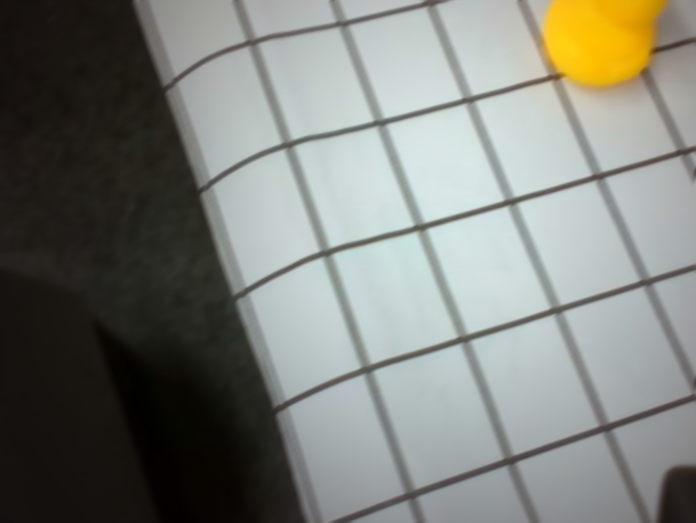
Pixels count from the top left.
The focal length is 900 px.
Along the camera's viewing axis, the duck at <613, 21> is 15 inches out.
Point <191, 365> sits 46 inches from the camera.
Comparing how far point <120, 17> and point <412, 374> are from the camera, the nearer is point <412, 374>.
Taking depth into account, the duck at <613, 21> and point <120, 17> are 42 inches apart.
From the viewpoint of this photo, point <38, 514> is 28 inches away.
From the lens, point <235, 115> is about 15 inches away.
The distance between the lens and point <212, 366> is 46 inches.
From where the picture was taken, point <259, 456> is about 45 inches away.
